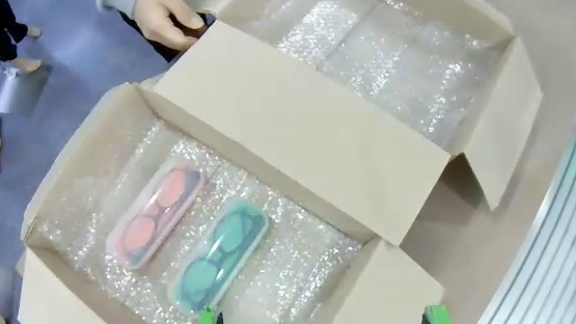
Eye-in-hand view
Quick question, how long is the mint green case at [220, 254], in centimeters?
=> I'd put the mint green case at [220, 254] at 16.9 cm.
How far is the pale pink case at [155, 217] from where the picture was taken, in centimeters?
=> It's roughly 48.6 cm from the lens.
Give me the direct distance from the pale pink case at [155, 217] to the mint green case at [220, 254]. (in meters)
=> ~0.108 m
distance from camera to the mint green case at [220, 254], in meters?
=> It's about 0.475 m away.
